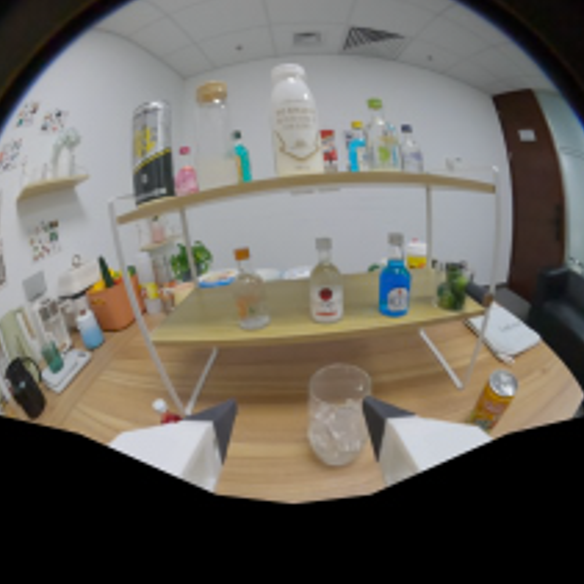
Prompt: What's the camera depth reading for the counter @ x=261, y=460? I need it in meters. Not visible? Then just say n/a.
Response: 0.27 meters

